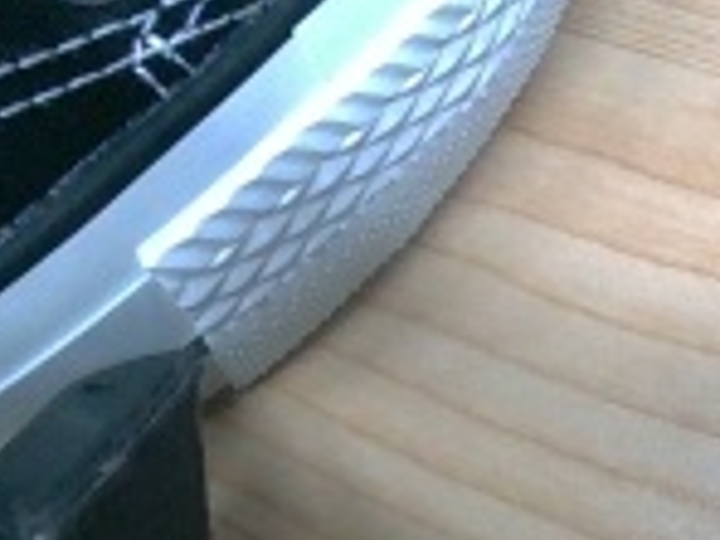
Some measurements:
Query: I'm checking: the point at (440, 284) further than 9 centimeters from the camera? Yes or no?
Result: Yes
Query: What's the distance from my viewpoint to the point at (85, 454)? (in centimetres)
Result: 7.3 centimeters
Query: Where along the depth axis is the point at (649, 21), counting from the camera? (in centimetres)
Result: 14.1 centimeters
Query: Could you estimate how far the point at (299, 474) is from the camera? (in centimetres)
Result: 10.9 centimeters
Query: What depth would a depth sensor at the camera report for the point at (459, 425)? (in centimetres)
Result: 11.1 centimeters
